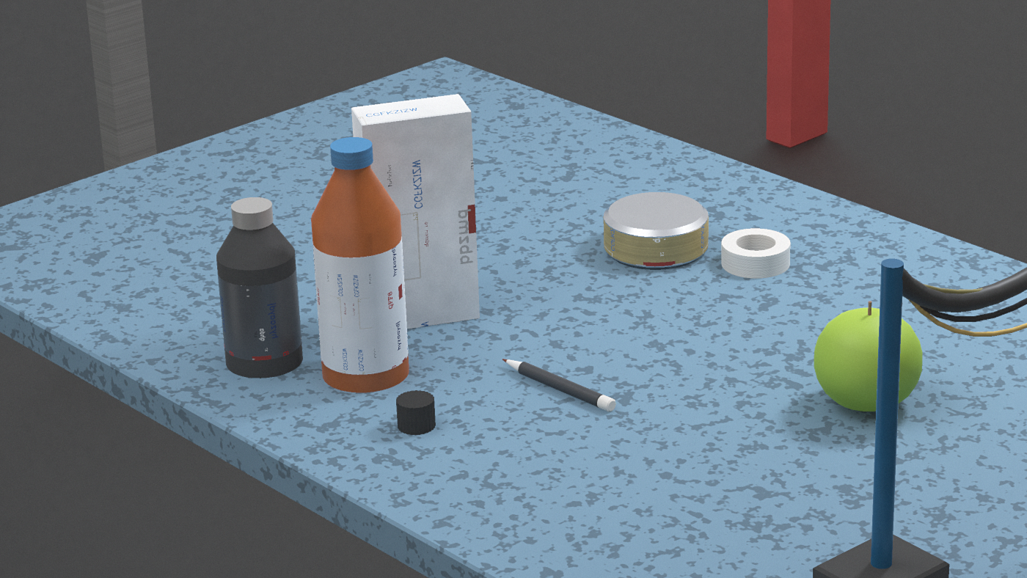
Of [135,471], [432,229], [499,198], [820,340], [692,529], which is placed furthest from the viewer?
[135,471]

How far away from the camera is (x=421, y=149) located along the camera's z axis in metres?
1.862

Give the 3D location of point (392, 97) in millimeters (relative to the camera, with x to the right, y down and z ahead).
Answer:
(-115, -182, 2374)

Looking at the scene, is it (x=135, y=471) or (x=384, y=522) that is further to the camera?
(x=135, y=471)

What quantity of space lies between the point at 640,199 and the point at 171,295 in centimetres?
38.9

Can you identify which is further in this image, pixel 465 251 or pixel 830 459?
pixel 465 251

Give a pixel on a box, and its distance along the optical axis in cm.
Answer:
(429,201), 188.2 cm

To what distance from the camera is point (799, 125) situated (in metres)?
4.084

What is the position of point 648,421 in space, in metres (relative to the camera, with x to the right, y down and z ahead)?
(0.096, 0.094, 1.776)

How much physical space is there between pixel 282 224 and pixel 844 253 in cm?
47.3

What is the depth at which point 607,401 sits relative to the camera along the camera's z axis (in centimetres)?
178.6

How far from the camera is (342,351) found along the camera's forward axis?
1818mm

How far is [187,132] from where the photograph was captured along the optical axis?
424.0 centimetres

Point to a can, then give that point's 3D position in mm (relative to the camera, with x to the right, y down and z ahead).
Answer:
(656,230), at (114, -46, 1990)

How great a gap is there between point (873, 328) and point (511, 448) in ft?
0.874

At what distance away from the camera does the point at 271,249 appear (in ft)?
5.982

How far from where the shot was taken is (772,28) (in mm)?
4031

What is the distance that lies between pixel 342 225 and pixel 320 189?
0.405 metres

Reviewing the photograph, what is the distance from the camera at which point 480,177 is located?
2.190 meters
